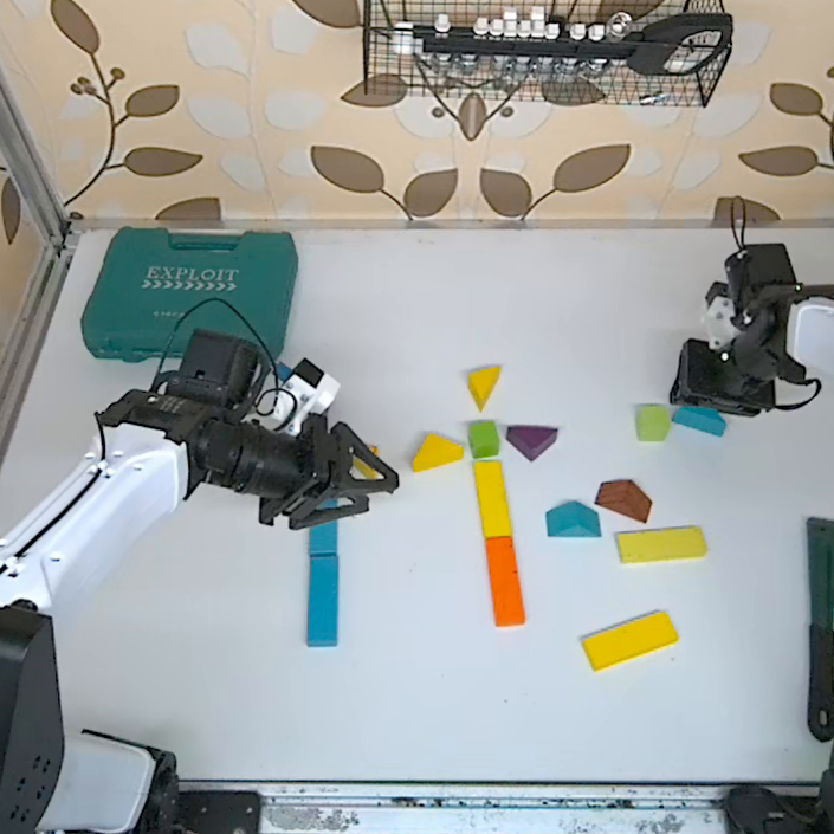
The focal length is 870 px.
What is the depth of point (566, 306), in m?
1.17
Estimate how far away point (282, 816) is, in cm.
77.1
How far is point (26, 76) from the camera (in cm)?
109.1
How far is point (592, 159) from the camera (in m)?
1.18
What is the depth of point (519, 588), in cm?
90.0
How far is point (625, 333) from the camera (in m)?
1.09
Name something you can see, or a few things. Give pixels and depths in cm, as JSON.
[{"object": "orange rectangular block", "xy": [504, 569], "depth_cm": 90.5}, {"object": "teal house-shaped block", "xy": [573, 521], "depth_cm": 93.0}, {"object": "green cube", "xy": [485, 435], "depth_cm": 100.6}, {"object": "long yellow block diagonal", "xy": [490, 476], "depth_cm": 98.9}, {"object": "teal long block", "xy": [322, 563], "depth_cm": 91.2}, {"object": "dark purple triangle block", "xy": [534, 440], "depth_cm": 98.8}]
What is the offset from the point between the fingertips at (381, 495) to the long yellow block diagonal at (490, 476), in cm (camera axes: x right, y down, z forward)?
11.7, 1.6, 18.0
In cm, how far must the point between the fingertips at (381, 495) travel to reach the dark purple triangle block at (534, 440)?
24.6
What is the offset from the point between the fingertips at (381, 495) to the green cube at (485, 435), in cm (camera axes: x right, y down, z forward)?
11.3, -2.7, 19.7
